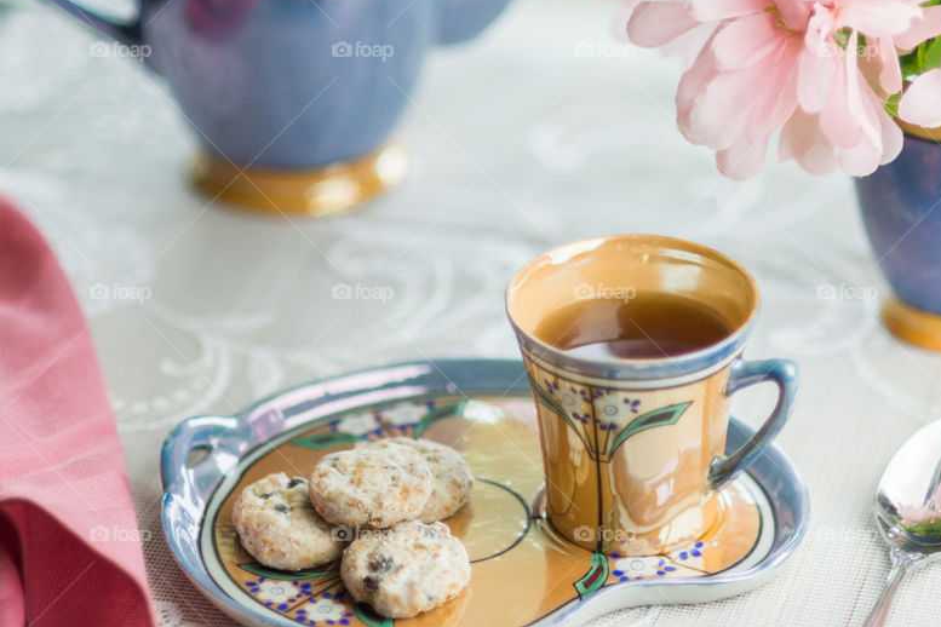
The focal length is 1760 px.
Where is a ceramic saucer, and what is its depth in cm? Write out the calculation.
Position in the image: (491, 524)
Endpoints: (166, 495), (791, 548)
Size in the image = sqrt((791 - 166)**2 + (548 - 495)**2) = 627 px
Physical size ~ 19.7 cm
Depth = focal length * physical size / size in the image = 1760 * 19.7 / 627 = 55.3 cm
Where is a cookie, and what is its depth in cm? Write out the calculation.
Position in the image: (406, 568)
Endpoints: (342, 574), (468, 562)
Size in the image = sqrt((468 - 342)**2 + (574 - 562)**2) = 127 px
Physical size ~ 3.7 cm
Depth = focal length * physical size / size in the image = 1760 * 3.7 / 127 = 51.3 cm
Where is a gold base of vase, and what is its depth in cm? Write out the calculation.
Position in the image: (302, 183)
Endpoints: (200, 188), (406, 173)
Size in the image = sqrt((406 - 200)**2 + (188 - 173)**2) = 207 px
Physical size ~ 9.2 cm
Depth = focal length * physical size / size in the image = 1760 * 9.2 / 207 = 78.2 cm
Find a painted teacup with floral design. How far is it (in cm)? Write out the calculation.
Position in the image: (640, 385)
Endpoints: (632, 235), (647, 552)
Size in the image = sqrt((647 - 632)**2 + (552 - 235)**2) = 317 px
Physical size ~ 9.8 cm
Depth = focal length * physical size / size in the image = 1760 * 9.8 / 317 = 54.4 cm
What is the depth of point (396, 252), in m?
0.745
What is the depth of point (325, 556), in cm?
53.1
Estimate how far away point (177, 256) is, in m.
0.740
